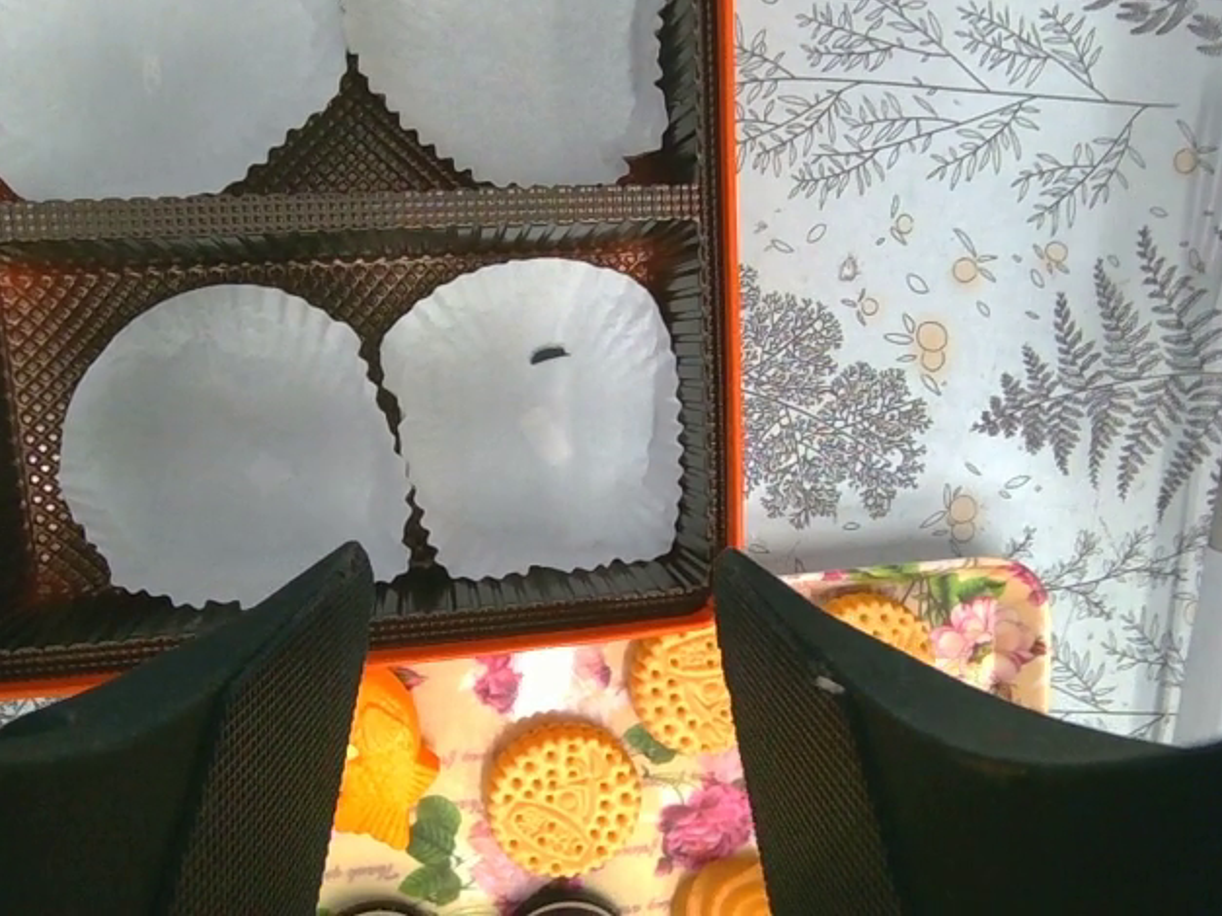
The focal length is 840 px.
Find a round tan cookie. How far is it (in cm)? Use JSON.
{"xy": [562, 780], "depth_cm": 25.6}
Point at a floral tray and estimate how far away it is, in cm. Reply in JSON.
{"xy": [975, 599], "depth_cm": 28.4}
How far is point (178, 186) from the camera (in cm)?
22.9
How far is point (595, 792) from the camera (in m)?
0.26
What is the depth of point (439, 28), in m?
0.22
